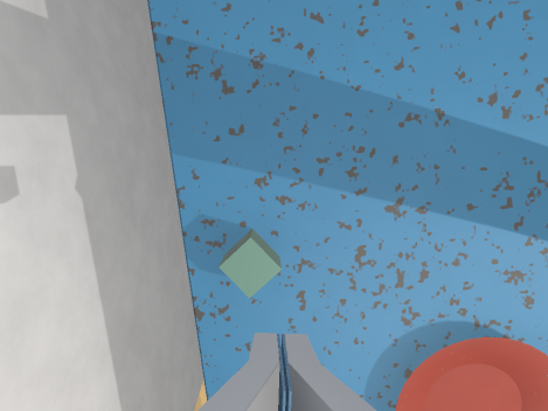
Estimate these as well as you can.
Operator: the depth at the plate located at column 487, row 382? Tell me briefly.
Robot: Around 27.7 cm.
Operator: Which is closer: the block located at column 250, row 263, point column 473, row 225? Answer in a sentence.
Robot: That's the block located at column 250, row 263.
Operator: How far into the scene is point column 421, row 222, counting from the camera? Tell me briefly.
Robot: Maybe 26.2 cm.
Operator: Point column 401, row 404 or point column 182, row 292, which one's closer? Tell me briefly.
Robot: Should be point column 401, row 404.
